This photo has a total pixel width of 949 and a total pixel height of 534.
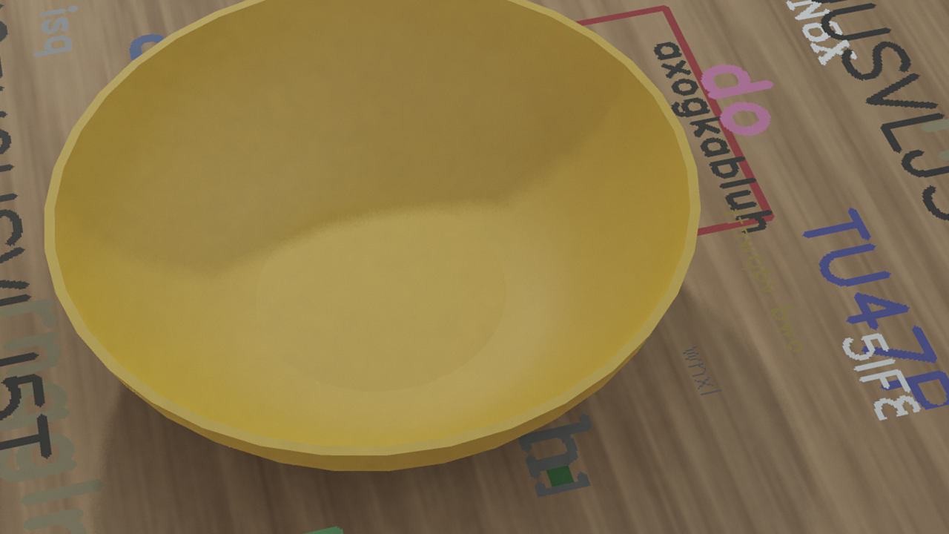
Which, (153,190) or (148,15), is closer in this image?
(153,190)

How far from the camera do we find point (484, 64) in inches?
23.80

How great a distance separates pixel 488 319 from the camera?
0.566m

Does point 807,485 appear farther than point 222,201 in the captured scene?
No

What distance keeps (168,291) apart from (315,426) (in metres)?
0.069

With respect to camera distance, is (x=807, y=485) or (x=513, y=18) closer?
(x=807, y=485)

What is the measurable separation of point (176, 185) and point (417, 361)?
10.0 cm

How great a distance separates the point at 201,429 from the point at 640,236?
6.02 inches

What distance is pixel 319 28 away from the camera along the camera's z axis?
60.5 centimetres

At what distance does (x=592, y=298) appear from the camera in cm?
55.8

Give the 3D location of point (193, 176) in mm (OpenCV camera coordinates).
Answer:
(-91, -29, 589)

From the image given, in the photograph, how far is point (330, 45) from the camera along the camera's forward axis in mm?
607

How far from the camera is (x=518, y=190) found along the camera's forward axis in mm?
596

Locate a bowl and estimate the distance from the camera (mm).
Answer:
(372, 225), 593 mm

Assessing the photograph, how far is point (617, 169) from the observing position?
1.888 feet

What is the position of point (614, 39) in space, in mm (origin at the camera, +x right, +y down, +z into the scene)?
(51, -82, 657)

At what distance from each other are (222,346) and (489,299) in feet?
0.278

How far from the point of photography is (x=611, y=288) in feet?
1.819
